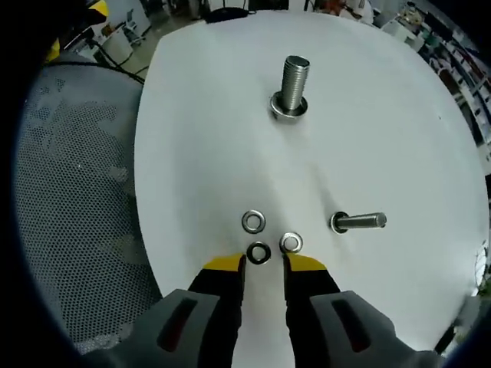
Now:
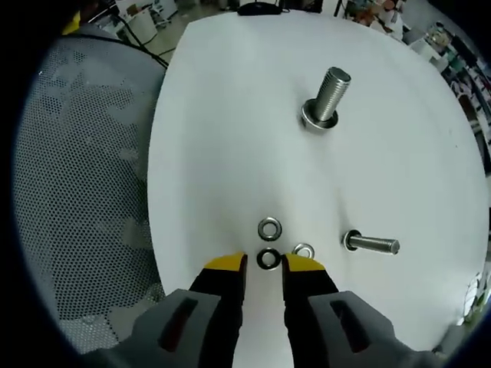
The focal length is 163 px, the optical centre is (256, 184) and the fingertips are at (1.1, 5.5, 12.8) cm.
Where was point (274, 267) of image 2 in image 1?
[265, 261]
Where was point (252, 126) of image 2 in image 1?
[226, 126]
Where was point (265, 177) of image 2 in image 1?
[243, 172]
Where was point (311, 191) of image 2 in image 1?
[291, 179]
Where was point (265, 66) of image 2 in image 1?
[232, 68]
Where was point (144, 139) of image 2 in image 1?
[129, 156]
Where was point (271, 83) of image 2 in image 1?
[239, 83]
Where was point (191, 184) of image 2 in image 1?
[176, 189]
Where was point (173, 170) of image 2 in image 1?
[157, 179]
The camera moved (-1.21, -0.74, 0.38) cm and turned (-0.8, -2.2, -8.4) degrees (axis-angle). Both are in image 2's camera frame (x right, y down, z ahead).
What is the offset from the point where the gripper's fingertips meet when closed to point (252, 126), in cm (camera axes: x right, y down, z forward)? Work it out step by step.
Same point in image 1: (226, 126)
Lens distortion: too large to triangulate
Depth by eye ~ 15.1 cm
Right of the camera ~ -0.3 cm
Down from the camera ~ -5.6 cm
Offset = (right, down, depth) - fingertips = (-0.3, -5.6, 15.1) - (1.1, 5.5, 12.8) = (-1.4, -11.1, 2.3) cm
Between the fingers? no
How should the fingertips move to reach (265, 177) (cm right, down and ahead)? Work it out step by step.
Same point in image 1: (243, 172)
Lens distortion: small
Corrected for the turn = (243, 172) rotated by (0.8, 2.2, 8.4) degrees = (251, 168)
Disparity in x = 251 - 265 = -14 px
Pixels from centre = 251 - 256 = -5 px
Depth = (focal length * move right - pixels from centre * move ahead) / disparity = (163 * (-1.21) - (-5) * 0.38) / (-14) = (-197.23 - (-1.9)) / (-14) = -195.33 / (-14) = 14.0 cm
Right of the camera = (x - centre x) * depth / focal length = (265 - 256) * 14.0 / 163 = 0.8 cm
Down from the camera = (y - centre y) * depth / focal length = (177 - 184) * 14.0 / 163 = -0.6 cm
Offset = (right, down, depth) - fingertips = (0.8, -0.6, 14.0) - (1.1, 5.5, 12.8) = (-0.3, -6.1, 1.2) cm
Between the fingers? no
